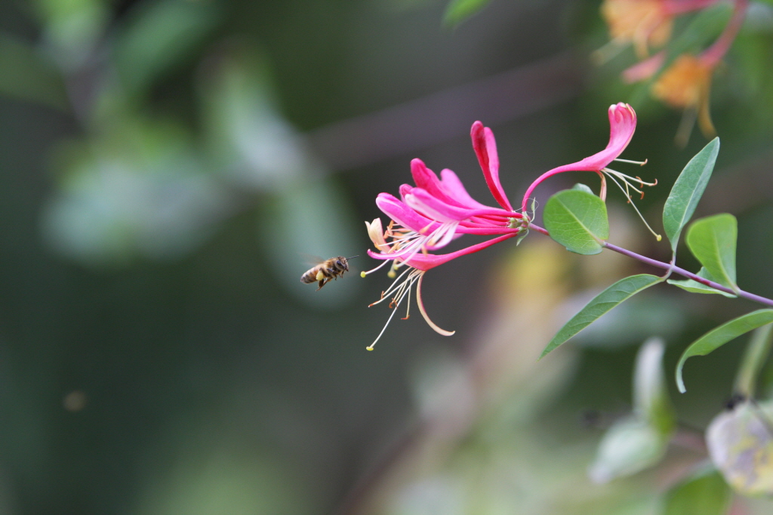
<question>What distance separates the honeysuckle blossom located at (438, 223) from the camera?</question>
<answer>roughly 235 mm</answer>
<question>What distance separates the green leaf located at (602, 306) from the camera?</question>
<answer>roughly 222 mm</answer>
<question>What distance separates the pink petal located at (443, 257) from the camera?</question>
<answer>roughly 240 mm</answer>
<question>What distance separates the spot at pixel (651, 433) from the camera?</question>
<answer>roughly 339 mm</answer>
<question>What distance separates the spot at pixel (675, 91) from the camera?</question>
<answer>roughly 319 mm</answer>
